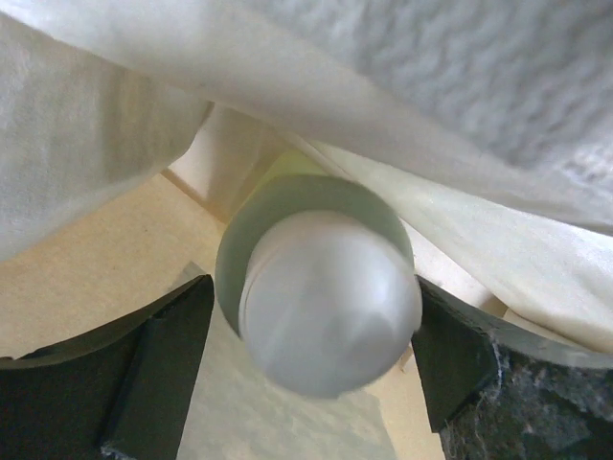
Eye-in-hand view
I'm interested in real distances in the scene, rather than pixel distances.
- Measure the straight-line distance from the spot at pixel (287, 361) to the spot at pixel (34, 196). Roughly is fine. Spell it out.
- ninety-two millimetres
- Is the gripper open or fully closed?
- The gripper is open, with its two dark fingers apart.
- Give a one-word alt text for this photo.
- Gripper
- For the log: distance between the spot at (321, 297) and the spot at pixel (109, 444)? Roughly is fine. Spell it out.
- fifty-eight millimetres
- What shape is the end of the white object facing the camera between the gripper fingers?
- The end facing the camera is round.
